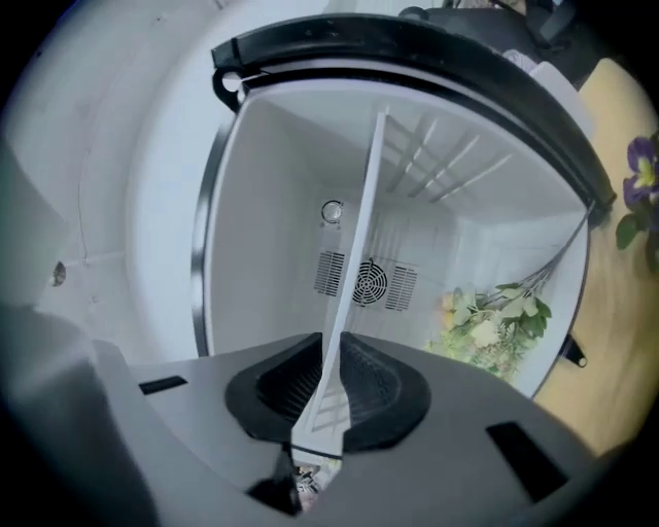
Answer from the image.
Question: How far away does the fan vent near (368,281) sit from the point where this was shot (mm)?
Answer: 297 millimetres.

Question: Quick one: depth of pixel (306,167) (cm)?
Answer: 21.2 centimetres.

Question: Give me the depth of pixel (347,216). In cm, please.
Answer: 29.2 centimetres.

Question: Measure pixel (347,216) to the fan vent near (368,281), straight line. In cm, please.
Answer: 13.2 centimetres.

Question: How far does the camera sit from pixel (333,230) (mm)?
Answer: 301 millimetres.

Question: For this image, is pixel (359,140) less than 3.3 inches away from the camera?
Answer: No.

